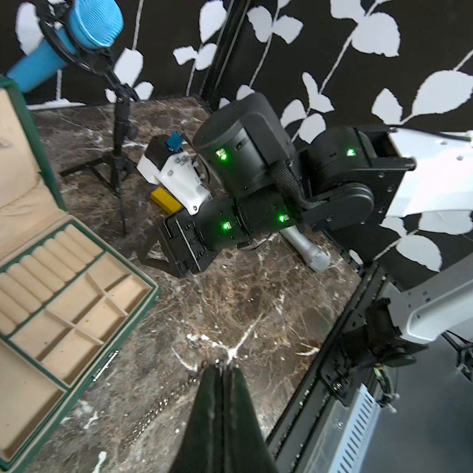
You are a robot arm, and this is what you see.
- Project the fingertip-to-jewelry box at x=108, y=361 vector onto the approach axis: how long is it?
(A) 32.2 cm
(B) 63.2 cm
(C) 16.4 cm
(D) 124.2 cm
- C
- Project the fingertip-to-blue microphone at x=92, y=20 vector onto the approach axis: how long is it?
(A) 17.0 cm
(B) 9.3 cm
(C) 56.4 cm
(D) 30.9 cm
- D
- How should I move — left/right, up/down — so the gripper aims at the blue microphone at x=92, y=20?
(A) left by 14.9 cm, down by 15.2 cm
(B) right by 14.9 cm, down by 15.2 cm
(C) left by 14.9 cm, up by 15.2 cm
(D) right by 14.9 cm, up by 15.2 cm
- C
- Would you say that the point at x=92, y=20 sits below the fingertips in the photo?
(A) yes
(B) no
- B
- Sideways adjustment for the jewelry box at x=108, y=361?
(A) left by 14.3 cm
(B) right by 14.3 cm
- A
